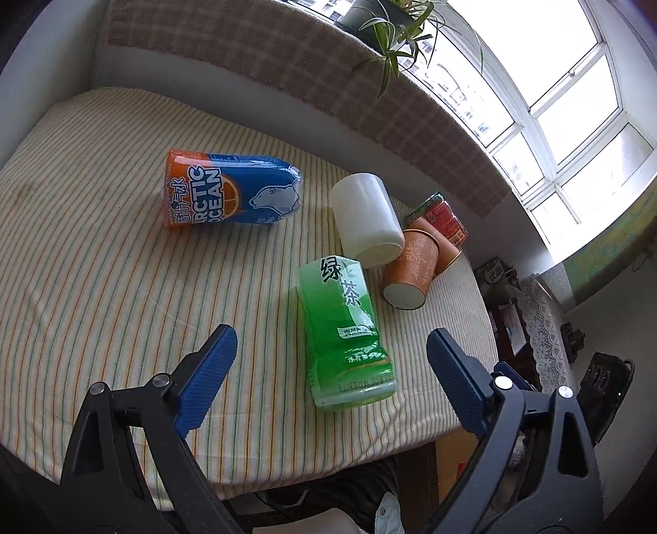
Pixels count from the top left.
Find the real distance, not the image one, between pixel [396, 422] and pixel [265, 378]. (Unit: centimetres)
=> ~15.0 cm
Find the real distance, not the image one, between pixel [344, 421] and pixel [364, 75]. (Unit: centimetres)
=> ~44.9 cm
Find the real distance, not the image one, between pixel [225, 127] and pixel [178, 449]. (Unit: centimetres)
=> ~37.2 cm
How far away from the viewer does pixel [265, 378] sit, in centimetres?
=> ~17.8 cm
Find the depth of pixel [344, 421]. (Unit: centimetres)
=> ~19.3 cm
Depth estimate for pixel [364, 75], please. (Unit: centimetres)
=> ~31.5 cm
